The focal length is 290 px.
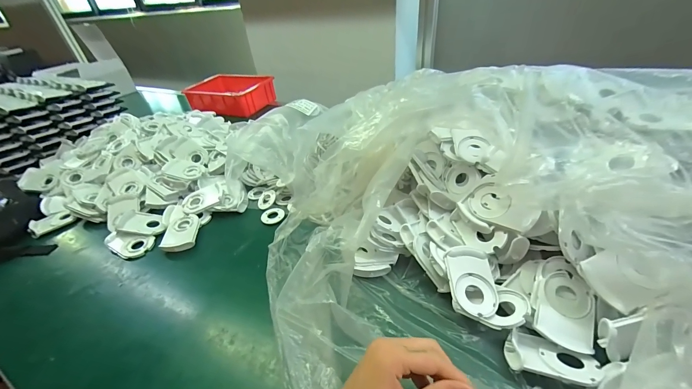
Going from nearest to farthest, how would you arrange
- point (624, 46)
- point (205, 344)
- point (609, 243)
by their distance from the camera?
point (609, 243) < point (205, 344) < point (624, 46)

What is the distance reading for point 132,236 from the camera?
550 millimetres

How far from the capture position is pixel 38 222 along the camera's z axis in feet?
2.038

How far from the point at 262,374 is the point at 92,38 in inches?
70.07

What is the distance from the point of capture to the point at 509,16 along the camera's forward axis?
131.7 cm

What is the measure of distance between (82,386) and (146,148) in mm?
511

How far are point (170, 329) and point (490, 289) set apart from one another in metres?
0.422

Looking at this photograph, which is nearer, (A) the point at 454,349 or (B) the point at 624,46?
(A) the point at 454,349

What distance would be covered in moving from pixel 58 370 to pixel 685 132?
809mm

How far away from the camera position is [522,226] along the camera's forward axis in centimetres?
36.0

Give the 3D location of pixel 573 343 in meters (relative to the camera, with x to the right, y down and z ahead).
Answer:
(0.242, 0.158, 0.311)

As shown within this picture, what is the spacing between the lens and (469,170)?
474 millimetres

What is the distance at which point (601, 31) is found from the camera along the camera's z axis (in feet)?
5.349

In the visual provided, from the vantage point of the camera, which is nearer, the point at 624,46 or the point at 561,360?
the point at 561,360

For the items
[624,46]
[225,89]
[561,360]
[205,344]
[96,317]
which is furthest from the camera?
[624,46]

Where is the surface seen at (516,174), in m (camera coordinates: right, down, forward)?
(0.210, -0.025, 0.360)

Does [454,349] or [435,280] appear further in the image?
[435,280]

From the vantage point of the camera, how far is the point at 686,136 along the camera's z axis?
342 millimetres

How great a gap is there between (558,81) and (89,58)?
7.562 ft

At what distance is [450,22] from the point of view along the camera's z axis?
1377 millimetres

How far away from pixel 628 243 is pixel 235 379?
0.425m

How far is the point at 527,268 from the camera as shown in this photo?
0.377m

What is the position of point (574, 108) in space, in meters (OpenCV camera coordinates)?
(0.310, -0.116, 0.396)
